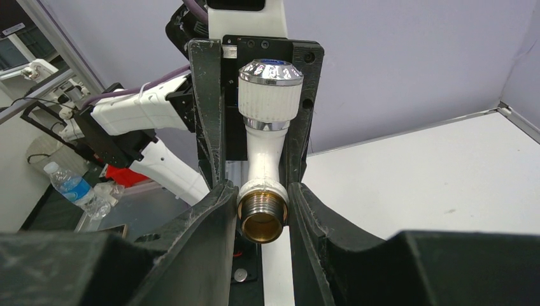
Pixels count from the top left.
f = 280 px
1 meter: is pixel (143, 141) farther than that from the camera?
Answer:
No.
Depth of pixel (256, 144) from the viewer, in m?
Answer:
Around 0.165 meters.
Tell me which of pixel (284, 59) and pixel (103, 82) sits nearer to the lens.
Answer:
Going with pixel (284, 59).
Looking at this photo, is pixel (167, 58) farther from the camera than pixel (330, 145)?
Answer:
No.
From this vantage point, how far off is pixel (135, 140), in m?
Answer:
Around 0.480 meters.
